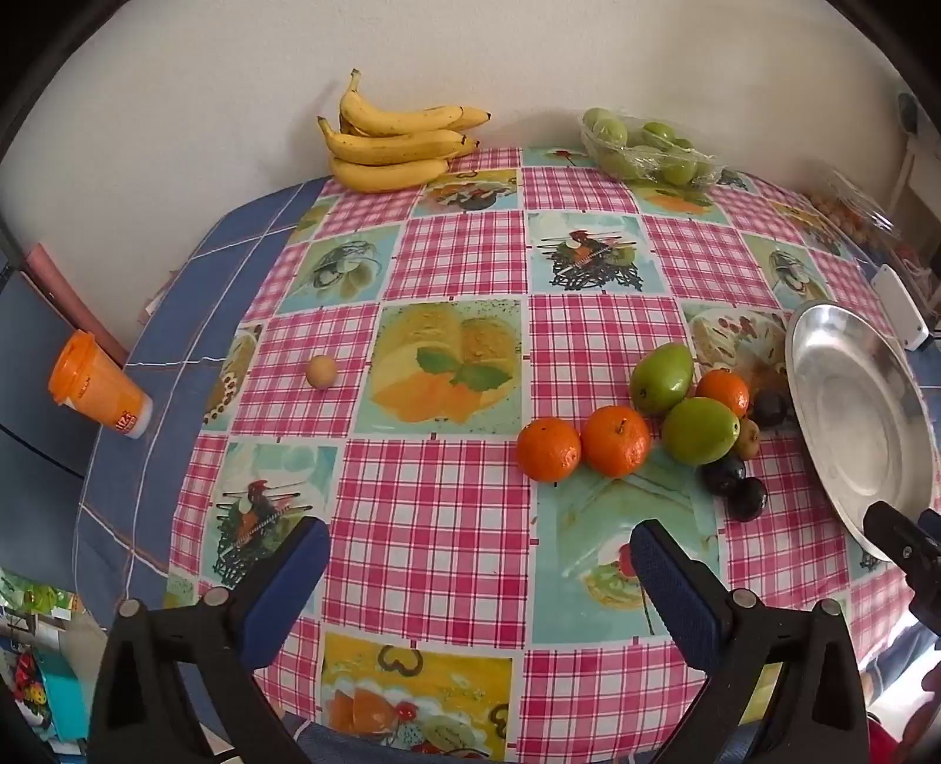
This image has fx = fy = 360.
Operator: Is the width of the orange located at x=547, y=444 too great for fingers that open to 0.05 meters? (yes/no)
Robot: No
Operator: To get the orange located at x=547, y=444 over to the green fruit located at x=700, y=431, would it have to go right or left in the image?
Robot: Right
